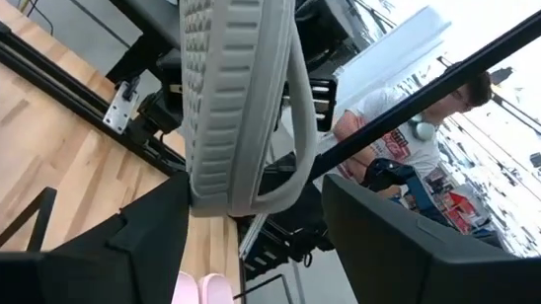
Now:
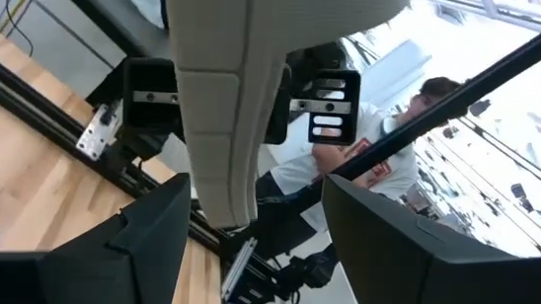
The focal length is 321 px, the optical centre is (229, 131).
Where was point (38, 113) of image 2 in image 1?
[66, 91]
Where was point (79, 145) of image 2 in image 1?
[105, 120]
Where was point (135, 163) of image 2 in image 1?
[157, 136]
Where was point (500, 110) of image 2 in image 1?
[522, 77]
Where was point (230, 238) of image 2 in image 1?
hidden
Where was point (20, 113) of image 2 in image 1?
[51, 91]
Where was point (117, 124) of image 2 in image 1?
[138, 100]
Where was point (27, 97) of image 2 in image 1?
[56, 76]
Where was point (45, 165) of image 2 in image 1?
[77, 139]
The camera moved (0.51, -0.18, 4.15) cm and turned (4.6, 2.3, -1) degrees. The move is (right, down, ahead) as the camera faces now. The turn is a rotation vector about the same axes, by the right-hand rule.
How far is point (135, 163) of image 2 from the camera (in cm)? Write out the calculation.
In image 1: (157, 136)
Lens distortion: small
Without the rotation = (157, 136) rotated by (-4.6, -2.3, 1) degrees = (143, 161)
Disparity in x = 143 - 135 = 8 px, too small to triangulate
Depth ~ 73.9 cm
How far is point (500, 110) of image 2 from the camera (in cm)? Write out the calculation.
In image 1: (522, 77)
Lens distortion: small
Without the rotation = (522, 77) rotated by (-4.6, -2.3, 1) degrees = (497, 109)
Disparity in x = 497 - 500 = -3 px, too small to triangulate
Depth ~ 413.6 cm
